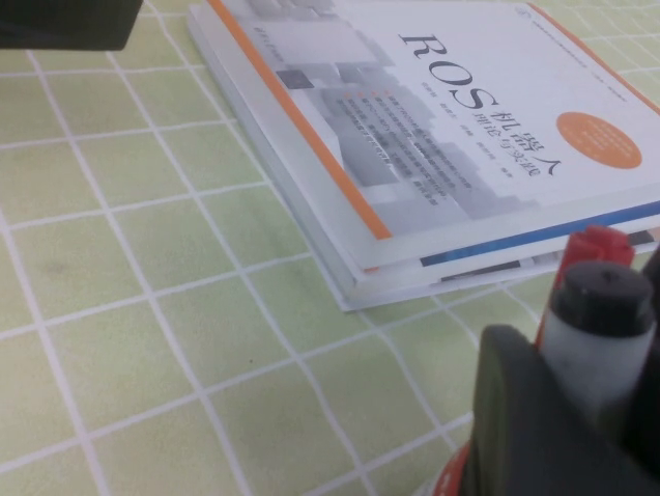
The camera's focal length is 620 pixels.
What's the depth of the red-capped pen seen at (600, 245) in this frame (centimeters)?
11.5 centimeters, roughly.

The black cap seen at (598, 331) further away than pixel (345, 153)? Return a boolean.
False

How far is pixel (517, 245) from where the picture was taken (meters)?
Its depth is about 0.302 meters.

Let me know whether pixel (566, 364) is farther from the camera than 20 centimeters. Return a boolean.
False

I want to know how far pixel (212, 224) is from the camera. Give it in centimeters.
It's roughly 27.7 centimeters from the lens.

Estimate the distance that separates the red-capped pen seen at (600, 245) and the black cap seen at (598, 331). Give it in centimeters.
approx 2.7 centimeters

